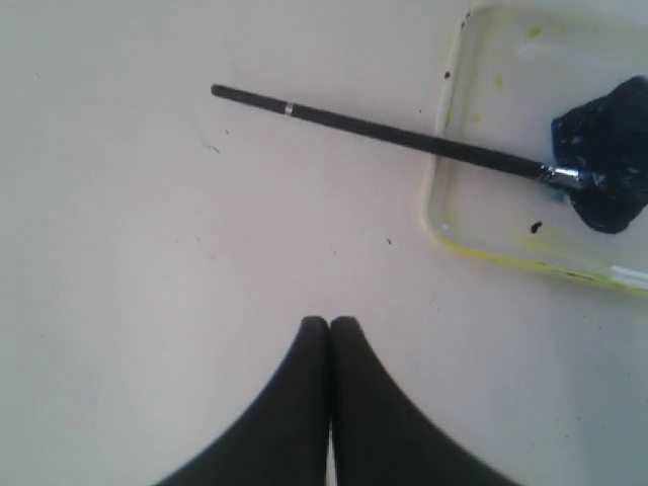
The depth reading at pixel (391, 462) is 0.064 m.
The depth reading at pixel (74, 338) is 0.359 m.
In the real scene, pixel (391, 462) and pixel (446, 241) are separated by 0.302 m, point to point.
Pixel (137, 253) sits 0.369 m from the camera.
